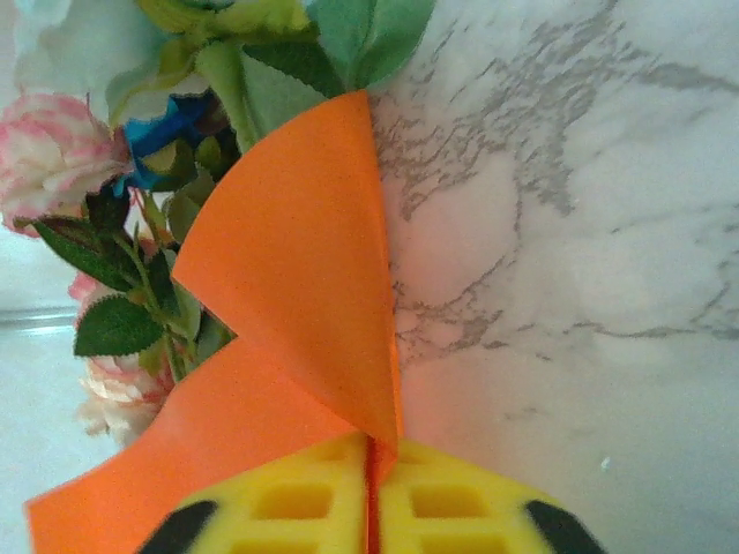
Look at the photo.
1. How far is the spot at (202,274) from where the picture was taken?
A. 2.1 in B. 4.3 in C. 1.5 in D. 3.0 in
B
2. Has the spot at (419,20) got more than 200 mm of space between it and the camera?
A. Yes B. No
B
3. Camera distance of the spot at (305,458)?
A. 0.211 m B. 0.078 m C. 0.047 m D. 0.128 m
B
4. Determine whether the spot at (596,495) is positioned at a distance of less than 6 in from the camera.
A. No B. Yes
B
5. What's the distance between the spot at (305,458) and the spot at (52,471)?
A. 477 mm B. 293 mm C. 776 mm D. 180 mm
C
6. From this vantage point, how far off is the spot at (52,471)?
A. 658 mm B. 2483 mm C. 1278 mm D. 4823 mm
A
